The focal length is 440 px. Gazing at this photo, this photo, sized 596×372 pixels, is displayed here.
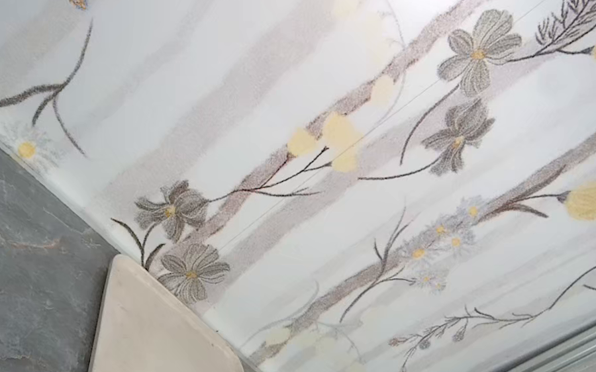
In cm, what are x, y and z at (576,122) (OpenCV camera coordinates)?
(37.7, -7.8, 72.2)

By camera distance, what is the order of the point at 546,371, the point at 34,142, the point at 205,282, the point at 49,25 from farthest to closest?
the point at 546,371, the point at 205,282, the point at 34,142, the point at 49,25

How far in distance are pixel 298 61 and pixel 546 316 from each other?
0.673 m

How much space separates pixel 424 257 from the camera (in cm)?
77.4

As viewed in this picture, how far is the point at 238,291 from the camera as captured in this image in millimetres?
699

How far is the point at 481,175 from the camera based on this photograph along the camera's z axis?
0.725 m

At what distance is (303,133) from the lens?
24.14 inches

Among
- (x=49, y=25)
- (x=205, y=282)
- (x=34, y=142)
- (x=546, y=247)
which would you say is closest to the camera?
(x=49, y=25)

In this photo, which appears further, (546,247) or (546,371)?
(546,371)

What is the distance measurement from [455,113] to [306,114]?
0.206 m

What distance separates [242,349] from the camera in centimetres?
75.5

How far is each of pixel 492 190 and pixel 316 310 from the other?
12.60 inches

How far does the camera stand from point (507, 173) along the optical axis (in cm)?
73.5

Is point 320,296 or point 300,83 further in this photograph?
point 320,296

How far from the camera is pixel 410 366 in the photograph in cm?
89.4

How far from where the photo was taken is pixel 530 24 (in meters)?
0.632

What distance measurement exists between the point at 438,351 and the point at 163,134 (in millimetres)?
656

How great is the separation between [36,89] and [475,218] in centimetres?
65.9

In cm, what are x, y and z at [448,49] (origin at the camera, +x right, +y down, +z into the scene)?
(17.8, -15.6, 61.8)

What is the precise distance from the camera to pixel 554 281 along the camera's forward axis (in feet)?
2.843

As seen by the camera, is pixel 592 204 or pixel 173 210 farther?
pixel 592 204

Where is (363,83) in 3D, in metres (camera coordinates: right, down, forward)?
(0.076, -0.120, 0.605)

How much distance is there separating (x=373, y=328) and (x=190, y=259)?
0.368 meters
